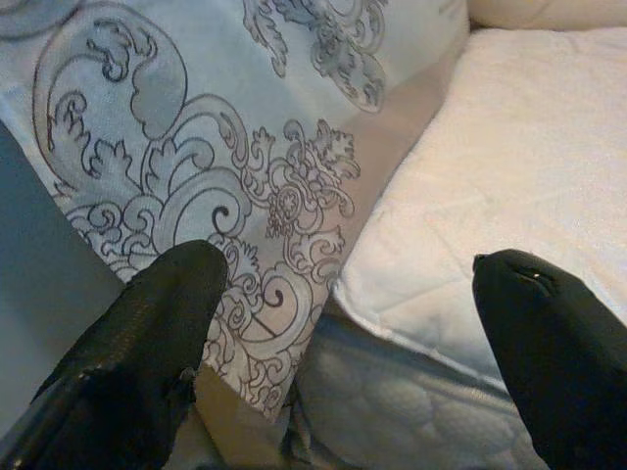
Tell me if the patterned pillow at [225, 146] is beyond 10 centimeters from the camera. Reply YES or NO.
YES
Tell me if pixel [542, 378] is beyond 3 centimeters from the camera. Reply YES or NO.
YES
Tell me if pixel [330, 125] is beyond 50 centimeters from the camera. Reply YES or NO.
NO
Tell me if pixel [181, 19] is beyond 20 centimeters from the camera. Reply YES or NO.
YES
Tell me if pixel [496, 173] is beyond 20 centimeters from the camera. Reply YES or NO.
YES
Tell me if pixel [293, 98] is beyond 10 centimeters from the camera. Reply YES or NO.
YES
